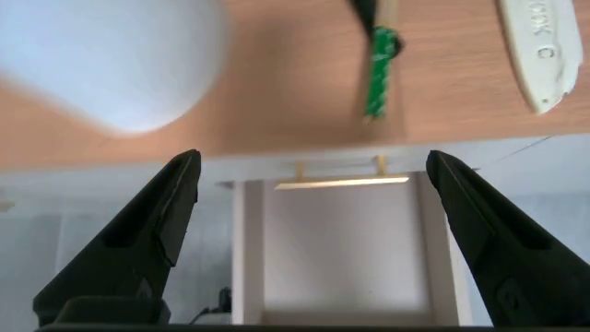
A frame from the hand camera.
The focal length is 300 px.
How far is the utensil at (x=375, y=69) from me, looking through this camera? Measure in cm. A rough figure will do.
Looks like 22 cm.
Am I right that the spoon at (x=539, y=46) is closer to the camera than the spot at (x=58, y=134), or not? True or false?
true
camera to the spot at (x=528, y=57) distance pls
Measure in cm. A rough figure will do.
21 cm from the camera.
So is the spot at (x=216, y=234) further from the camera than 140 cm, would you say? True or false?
false
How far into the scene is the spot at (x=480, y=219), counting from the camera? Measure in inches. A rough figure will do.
Roughly 4 in.
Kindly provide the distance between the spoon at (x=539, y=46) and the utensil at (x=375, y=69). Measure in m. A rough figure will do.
Around 0.12 m, point to point.
